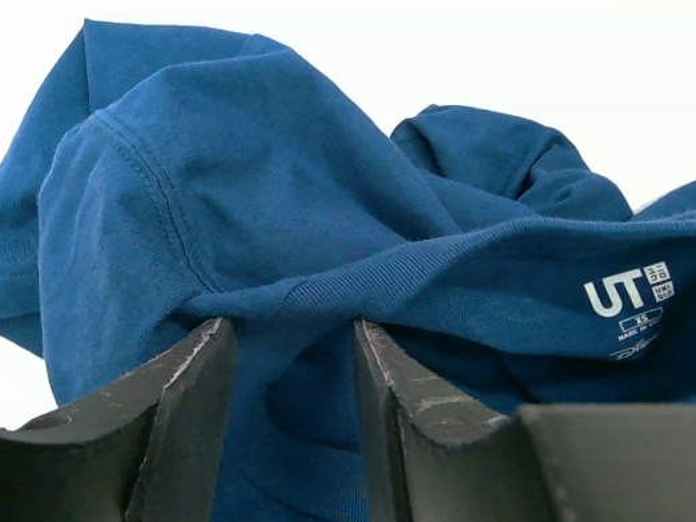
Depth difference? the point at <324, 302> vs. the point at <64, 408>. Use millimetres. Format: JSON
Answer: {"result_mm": 56}
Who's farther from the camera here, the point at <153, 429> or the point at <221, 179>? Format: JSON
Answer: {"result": "point at <221, 179>"}
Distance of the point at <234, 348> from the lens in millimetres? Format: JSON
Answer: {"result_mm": 144}
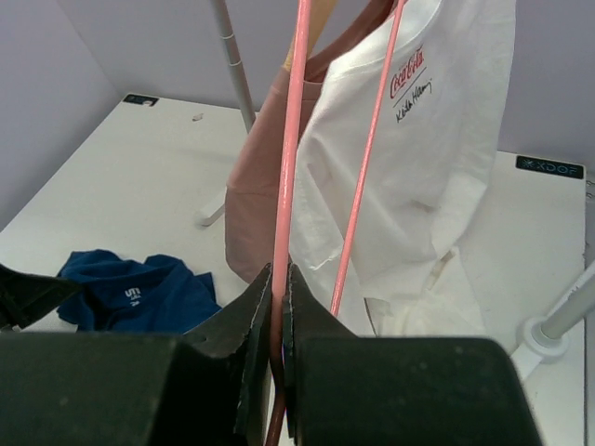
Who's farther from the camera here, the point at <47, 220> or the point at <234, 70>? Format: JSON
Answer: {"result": "point at <47, 220>"}
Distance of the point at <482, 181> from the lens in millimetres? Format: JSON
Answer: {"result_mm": 520}
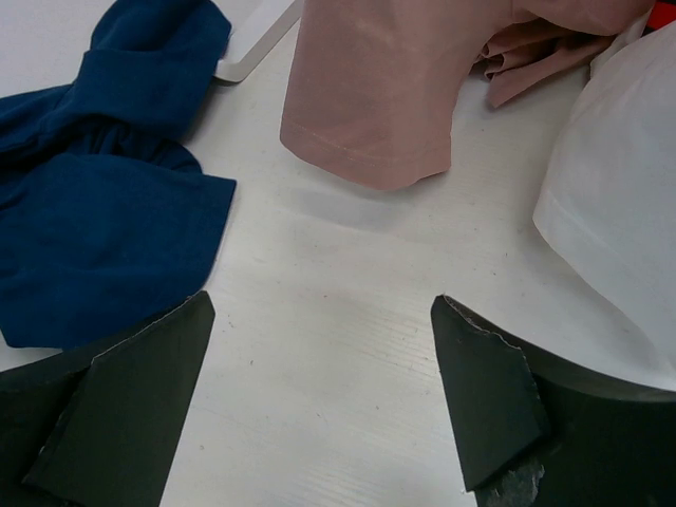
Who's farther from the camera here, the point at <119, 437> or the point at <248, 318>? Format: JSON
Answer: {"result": "point at <248, 318>"}
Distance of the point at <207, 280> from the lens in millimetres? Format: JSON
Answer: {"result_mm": 327}
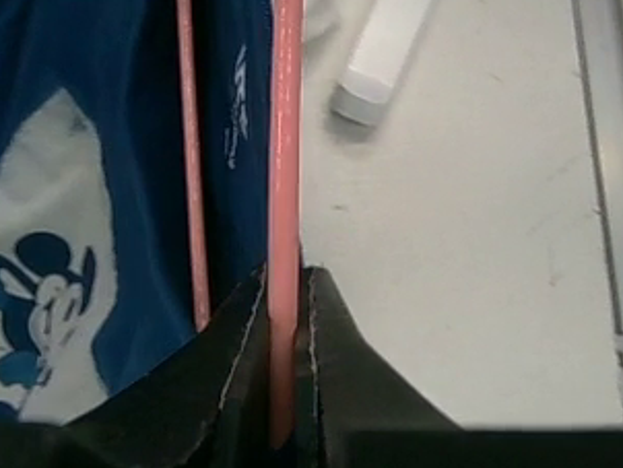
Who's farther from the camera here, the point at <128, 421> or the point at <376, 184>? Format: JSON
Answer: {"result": "point at <376, 184>"}
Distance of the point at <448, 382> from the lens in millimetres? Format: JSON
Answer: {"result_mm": 440}
